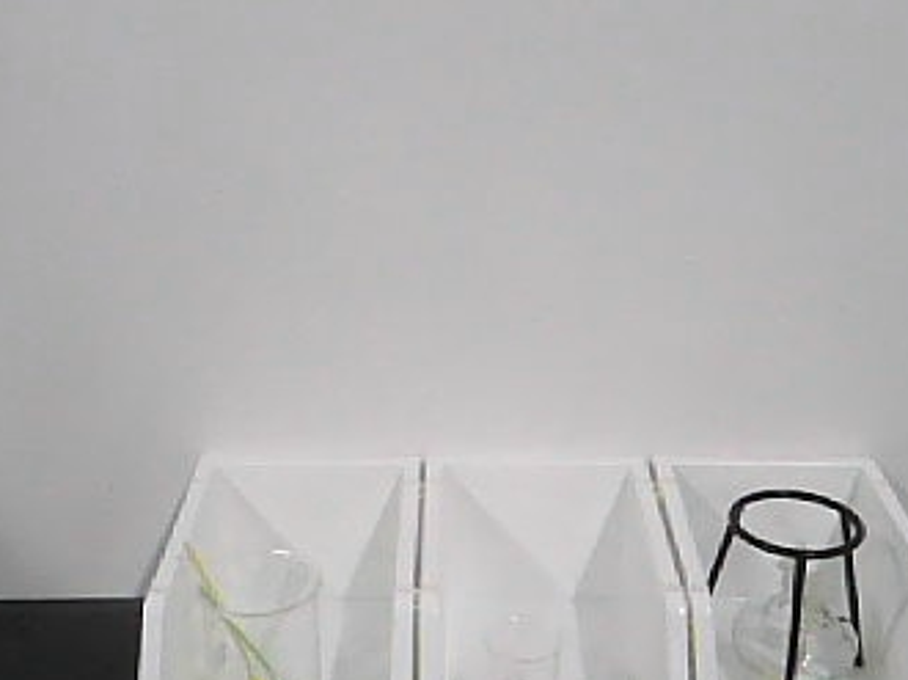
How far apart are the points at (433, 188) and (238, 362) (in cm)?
17.6
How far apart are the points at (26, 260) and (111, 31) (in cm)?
15.9
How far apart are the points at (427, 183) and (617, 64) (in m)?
0.139
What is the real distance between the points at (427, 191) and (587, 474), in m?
0.224
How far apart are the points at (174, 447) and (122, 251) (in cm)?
14.0
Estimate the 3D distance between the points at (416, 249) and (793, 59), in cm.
26.3
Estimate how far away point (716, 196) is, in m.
0.870
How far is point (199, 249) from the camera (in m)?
0.876
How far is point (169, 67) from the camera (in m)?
0.834
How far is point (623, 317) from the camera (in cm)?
90.0
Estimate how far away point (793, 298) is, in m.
0.893
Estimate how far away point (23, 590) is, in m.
0.985
